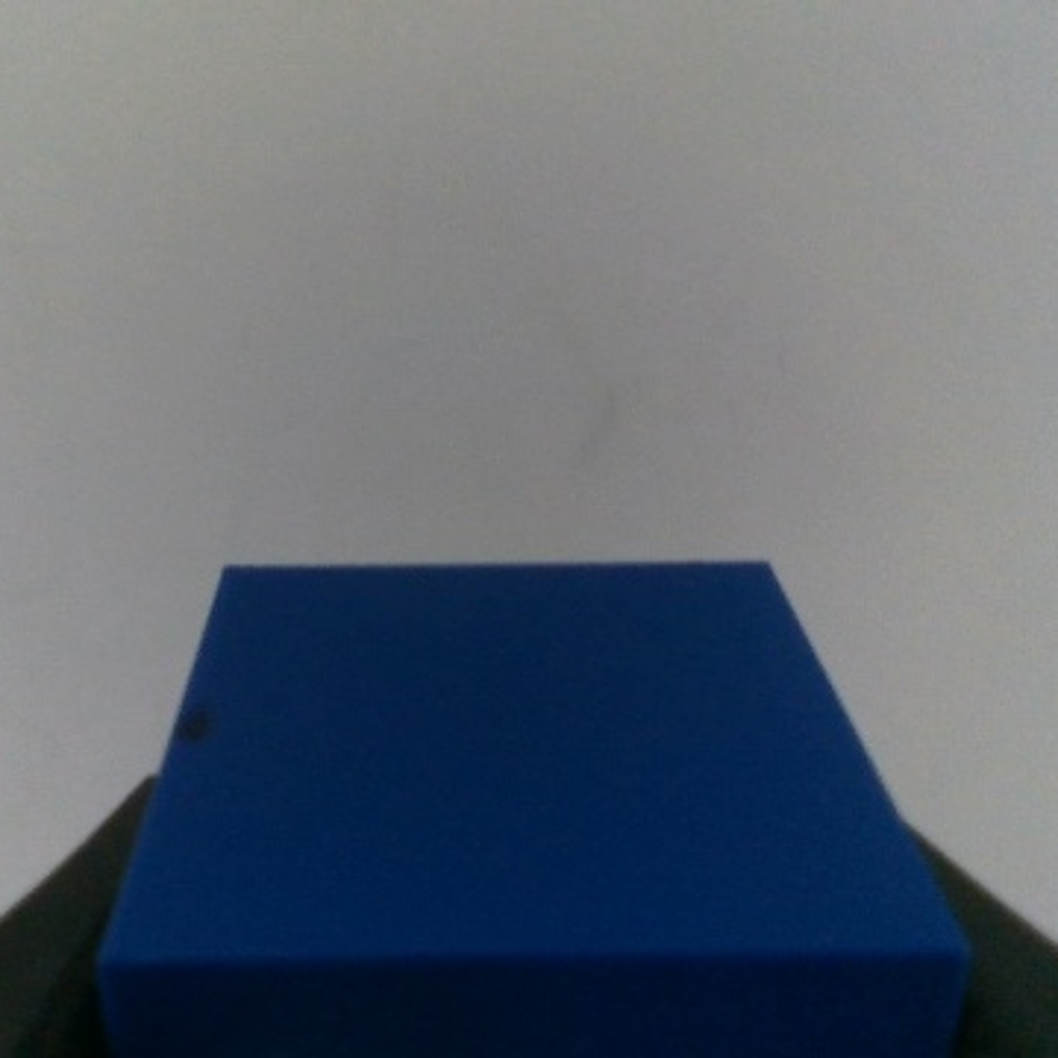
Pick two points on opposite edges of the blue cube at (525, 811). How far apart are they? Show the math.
Physical span ≈ 5.4 cm
Opposite edges: (148, 811), (894, 811)
Span in pixels = 894 - 148 = 746 px
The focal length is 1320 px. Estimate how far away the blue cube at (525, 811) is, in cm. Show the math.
Depth = focal length × physical span / span in pixels = 1320 × 5.4 / 746 = 9.6 cm
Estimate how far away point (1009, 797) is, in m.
0.27
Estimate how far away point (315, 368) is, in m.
0.26
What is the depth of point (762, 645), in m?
0.11
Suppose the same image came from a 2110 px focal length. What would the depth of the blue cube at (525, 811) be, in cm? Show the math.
Depth = focal length × physical span / span in pixels = 2110 × 5.4 / 746 = 15.3 cm
